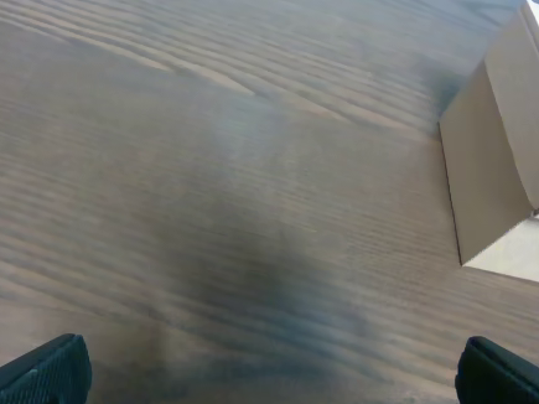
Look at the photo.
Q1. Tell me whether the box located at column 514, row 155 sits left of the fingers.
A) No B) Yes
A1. A) No

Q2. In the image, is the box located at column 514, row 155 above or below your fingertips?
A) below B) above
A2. B) above

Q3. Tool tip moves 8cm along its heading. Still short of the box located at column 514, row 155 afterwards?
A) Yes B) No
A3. A) Yes

